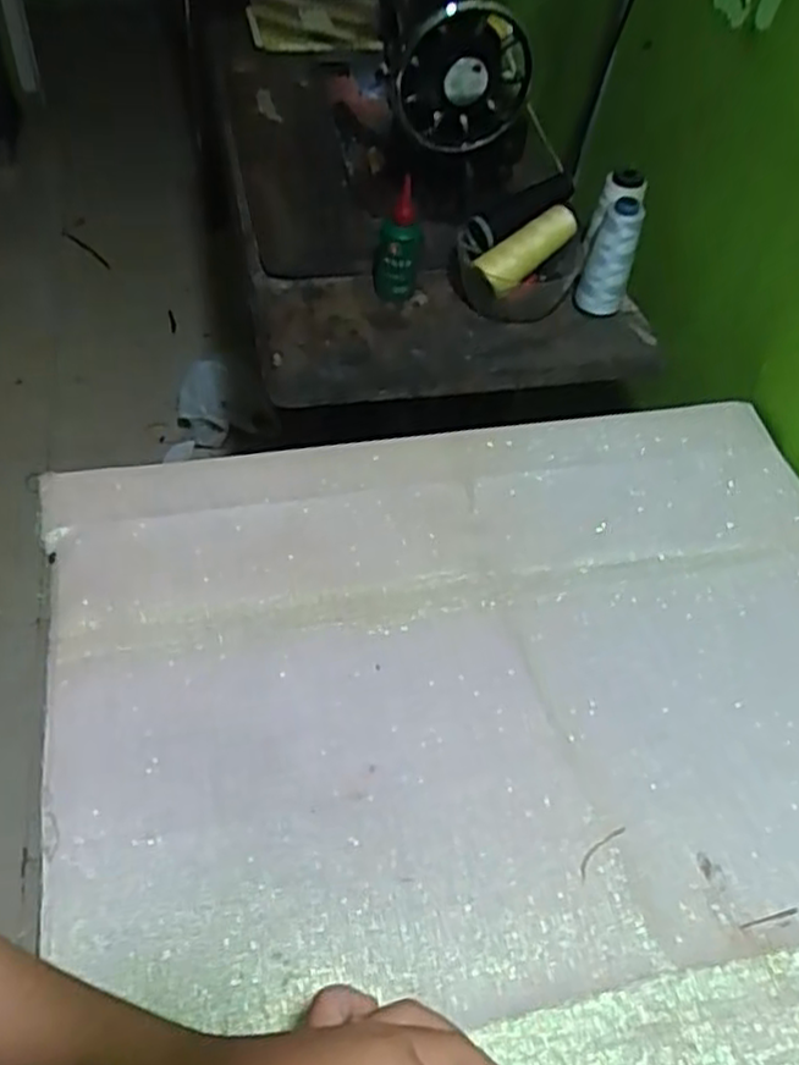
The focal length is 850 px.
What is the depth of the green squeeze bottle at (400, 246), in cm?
81.3
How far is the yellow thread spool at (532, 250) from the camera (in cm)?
80.4
